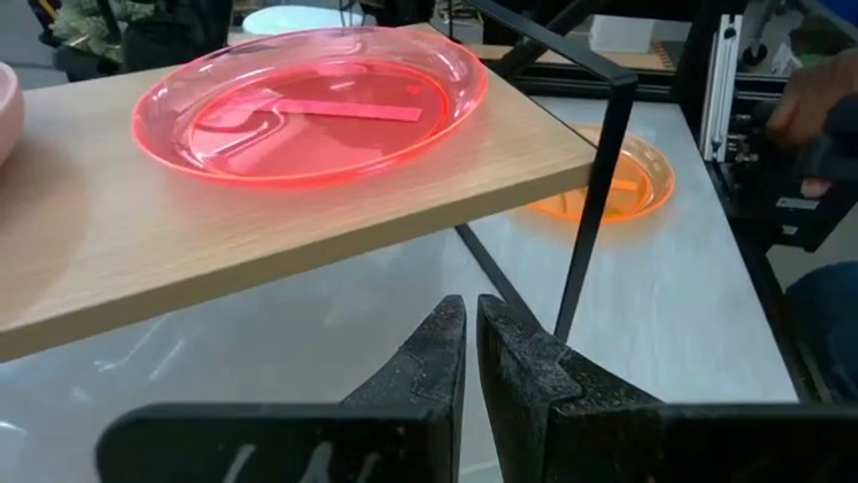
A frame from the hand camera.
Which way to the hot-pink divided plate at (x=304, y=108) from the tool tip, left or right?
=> Left.
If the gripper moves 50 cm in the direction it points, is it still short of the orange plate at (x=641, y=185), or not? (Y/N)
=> N.
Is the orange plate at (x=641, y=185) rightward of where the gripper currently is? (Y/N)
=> Y.
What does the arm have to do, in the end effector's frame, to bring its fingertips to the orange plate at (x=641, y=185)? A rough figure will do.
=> Right 18 cm / down 3 cm / forward 29 cm.
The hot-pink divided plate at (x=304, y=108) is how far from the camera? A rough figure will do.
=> 21 cm.
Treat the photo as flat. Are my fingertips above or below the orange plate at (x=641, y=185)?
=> Below.
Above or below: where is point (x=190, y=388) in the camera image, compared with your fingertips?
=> Below.
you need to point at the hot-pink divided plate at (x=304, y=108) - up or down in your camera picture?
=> Up.
